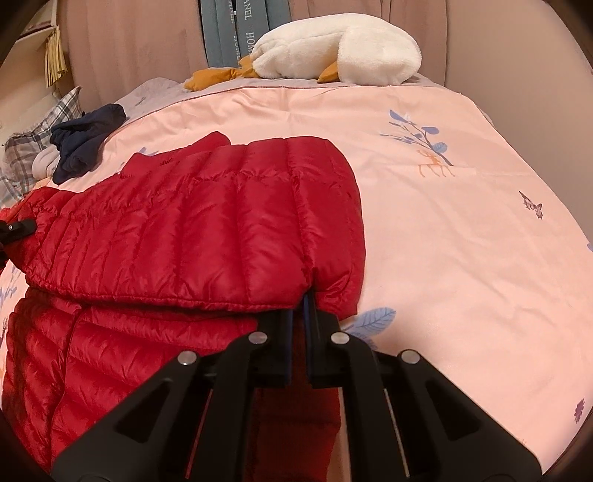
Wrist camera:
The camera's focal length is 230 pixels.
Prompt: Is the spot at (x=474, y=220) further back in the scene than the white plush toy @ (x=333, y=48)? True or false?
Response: false

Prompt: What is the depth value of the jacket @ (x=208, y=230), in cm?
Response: 11.0 centimeters

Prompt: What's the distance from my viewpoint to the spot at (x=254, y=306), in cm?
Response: 9.4 centimeters

